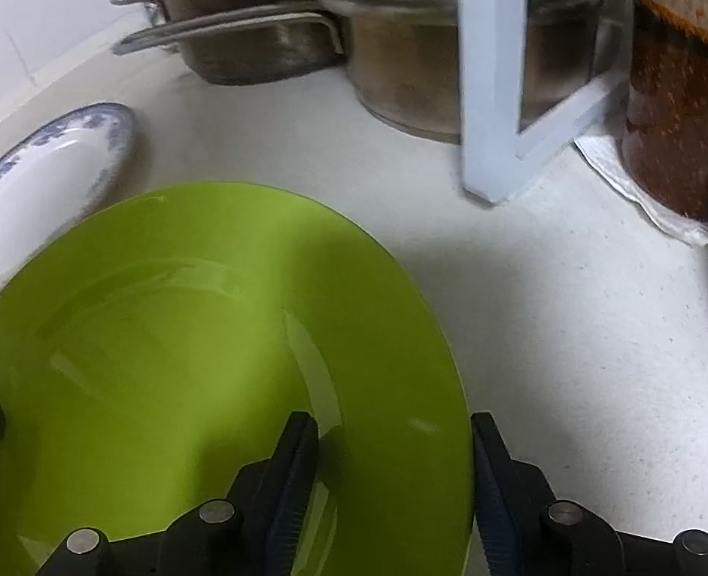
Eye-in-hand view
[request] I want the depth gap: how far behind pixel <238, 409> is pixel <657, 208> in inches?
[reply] 2.0 in
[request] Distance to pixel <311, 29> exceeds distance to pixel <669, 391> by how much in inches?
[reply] 5.8 in
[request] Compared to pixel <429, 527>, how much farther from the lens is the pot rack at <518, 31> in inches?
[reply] 1.7 in
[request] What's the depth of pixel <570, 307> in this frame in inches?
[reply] 6.8 in
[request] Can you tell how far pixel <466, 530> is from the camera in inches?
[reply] 3.4 in
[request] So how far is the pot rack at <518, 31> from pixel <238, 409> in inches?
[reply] 6.1 in
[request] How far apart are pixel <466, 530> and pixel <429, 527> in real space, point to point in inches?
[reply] 0.3 in
